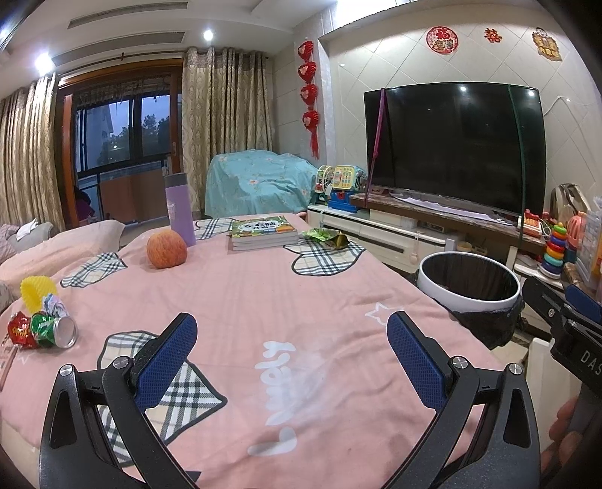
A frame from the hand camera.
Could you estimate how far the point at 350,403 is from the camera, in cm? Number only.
16.4
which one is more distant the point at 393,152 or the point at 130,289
point at 393,152
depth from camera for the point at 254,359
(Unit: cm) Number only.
22.3
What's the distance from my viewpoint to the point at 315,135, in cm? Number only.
195.4
